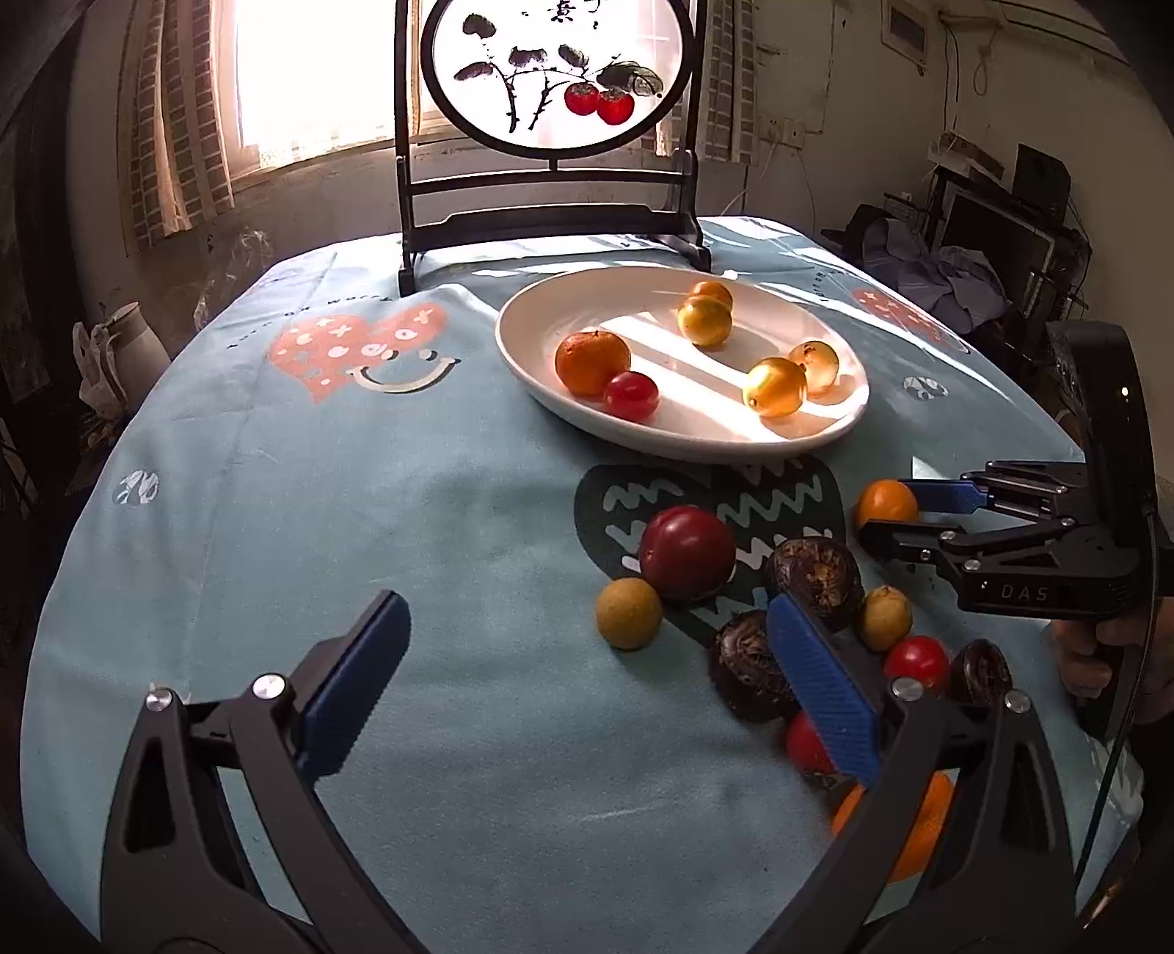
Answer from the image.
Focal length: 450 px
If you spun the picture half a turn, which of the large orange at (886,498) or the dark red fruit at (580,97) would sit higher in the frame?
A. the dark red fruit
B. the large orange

B.

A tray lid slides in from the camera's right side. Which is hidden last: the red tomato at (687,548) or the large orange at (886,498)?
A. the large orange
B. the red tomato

B.

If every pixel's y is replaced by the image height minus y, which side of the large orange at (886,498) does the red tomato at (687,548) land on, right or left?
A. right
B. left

B.

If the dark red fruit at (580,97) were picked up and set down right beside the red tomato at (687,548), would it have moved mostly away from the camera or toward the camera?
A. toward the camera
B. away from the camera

A.

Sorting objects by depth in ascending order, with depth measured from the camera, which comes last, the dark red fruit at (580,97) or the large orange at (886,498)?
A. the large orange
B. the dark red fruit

B.

